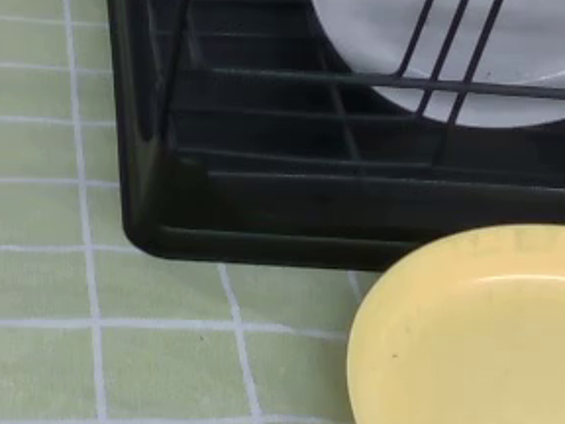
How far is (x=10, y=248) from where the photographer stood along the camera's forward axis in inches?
17.65

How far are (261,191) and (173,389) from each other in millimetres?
91

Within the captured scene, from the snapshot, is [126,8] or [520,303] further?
[126,8]

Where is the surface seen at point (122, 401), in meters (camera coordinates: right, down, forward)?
(-0.054, 0.064, 0.395)

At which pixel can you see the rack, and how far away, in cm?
[201, 146], 49.4 cm

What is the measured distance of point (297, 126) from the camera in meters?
0.515

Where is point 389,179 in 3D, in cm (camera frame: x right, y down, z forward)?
(4.1, -1.2, 46.6)

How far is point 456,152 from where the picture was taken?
52.1 centimetres

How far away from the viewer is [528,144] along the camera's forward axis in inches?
21.11

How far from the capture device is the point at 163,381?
1.332 ft

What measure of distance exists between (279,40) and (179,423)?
9.88 inches

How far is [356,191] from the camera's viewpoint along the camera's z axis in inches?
18.39

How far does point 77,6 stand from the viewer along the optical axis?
24.13 inches

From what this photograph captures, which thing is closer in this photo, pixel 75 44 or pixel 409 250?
pixel 409 250

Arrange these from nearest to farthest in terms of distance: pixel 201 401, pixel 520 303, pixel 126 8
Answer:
pixel 201 401
pixel 520 303
pixel 126 8

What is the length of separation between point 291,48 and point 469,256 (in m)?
0.166

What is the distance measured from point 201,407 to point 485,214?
0.493 ft

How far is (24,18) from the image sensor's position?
0.594 metres
